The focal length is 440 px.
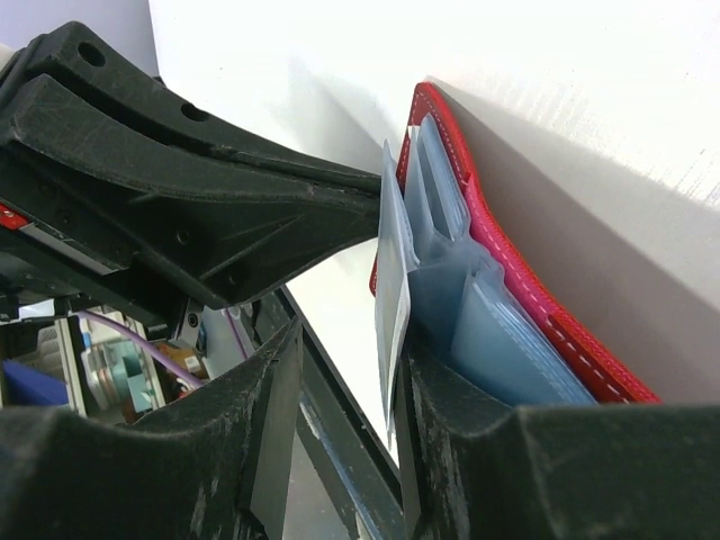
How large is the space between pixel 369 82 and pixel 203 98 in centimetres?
27.4

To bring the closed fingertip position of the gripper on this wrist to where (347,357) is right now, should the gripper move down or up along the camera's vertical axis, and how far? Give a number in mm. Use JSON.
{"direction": "down", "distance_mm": 33}

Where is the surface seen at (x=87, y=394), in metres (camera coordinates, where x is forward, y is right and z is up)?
(2.148, -1.357, -0.599)

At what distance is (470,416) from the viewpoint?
0.235 feet

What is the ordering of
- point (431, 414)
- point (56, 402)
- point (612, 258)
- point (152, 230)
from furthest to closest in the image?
point (56, 402), point (152, 230), point (612, 258), point (431, 414)

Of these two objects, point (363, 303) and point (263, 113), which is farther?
point (263, 113)

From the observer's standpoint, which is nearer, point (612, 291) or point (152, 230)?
point (612, 291)

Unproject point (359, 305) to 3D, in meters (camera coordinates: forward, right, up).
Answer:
(0.238, -0.002, -0.018)

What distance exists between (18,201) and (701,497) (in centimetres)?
14.6

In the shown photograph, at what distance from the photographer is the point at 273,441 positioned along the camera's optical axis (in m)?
0.100

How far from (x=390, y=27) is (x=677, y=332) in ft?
0.434

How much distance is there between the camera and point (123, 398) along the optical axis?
2.208 m

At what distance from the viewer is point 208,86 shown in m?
0.370

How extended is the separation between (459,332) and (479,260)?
19 mm

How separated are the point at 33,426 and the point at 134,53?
0.657 metres

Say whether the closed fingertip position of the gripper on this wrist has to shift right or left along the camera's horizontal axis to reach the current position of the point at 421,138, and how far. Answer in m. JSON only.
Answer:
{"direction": "right", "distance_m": 0.025}

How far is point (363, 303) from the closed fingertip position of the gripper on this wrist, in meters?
0.085

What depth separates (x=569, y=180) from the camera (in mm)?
114

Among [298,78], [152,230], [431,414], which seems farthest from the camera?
[298,78]

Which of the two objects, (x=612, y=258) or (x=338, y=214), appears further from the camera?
(x=338, y=214)

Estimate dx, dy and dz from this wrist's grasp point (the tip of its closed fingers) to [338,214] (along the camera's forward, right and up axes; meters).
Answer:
(0.010, -0.003, 0.041)

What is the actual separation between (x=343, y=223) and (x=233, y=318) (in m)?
0.401

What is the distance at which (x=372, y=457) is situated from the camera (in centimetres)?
29.0

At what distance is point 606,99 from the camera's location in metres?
0.101

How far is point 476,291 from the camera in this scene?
10.1 cm

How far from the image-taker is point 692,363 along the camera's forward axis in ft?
0.327

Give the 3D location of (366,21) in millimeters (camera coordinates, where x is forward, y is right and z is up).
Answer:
(169, 1, 96)
